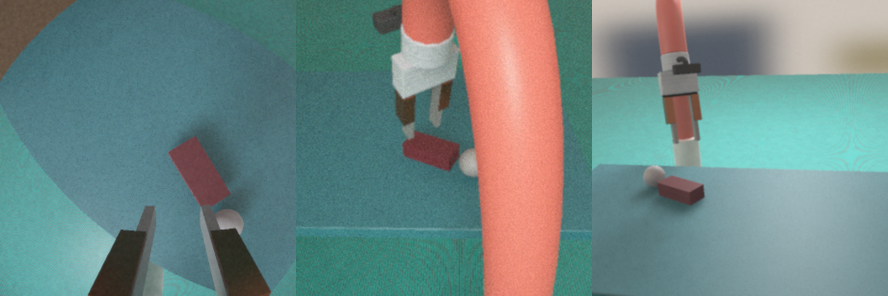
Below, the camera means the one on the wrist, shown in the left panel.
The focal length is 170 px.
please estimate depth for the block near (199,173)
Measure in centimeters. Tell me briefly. Around 26.1 cm.
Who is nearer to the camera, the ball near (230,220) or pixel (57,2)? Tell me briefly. Should be the ball near (230,220).
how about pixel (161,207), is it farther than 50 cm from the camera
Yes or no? no
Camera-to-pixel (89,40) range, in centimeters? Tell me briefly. 38.4 cm or so.
